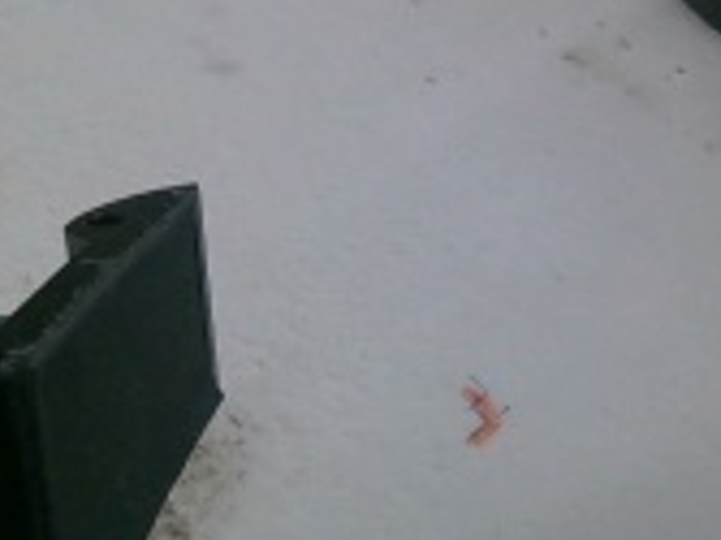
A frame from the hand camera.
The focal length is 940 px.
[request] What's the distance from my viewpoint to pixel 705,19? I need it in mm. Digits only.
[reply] 242
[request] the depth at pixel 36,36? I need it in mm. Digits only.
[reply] 226
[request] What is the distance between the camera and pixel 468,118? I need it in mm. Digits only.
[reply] 209
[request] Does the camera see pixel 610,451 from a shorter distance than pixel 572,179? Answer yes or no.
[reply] yes
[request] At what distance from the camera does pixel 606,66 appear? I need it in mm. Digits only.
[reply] 226
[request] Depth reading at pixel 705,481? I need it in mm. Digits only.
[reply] 144
